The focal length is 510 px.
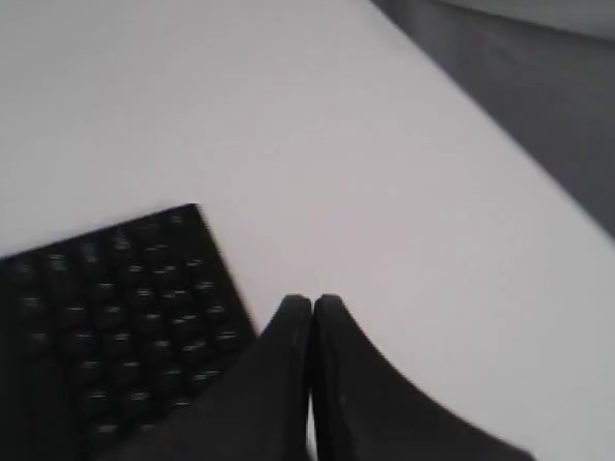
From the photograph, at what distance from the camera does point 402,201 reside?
0.462 meters

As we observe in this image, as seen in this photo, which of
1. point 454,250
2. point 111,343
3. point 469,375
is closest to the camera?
point 111,343

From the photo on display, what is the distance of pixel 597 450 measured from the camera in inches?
13.97

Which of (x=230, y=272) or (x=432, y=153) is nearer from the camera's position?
(x=230, y=272)

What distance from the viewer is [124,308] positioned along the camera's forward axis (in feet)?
1.054

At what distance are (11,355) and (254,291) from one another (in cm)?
15.4

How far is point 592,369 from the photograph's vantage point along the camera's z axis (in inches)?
15.51

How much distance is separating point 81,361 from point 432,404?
10.68 inches

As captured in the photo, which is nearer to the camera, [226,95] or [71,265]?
[71,265]

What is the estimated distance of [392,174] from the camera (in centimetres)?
48.1

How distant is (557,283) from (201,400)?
0.433 meters

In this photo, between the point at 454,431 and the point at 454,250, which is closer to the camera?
the point at 454,431

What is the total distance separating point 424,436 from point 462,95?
0.579m

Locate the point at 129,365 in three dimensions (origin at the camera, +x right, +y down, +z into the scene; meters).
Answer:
(-0.103, 0.078, 0.299)

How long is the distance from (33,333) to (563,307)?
389 mm

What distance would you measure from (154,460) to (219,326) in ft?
0.916

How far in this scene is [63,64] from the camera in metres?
0.478

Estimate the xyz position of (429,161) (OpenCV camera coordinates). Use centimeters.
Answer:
(12.1, -6.9, 50.5)

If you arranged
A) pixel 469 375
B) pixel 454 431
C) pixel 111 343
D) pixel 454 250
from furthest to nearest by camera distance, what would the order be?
pixel 454 250
pixel 469 375
pixel 111 343
pixel 454 431

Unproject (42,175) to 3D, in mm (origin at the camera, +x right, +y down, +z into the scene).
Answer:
(-203, -42, 393)

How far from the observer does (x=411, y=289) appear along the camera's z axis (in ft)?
1.328

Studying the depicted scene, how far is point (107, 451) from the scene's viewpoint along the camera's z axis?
10.62 inches

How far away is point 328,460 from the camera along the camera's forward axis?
7.6 centimetres
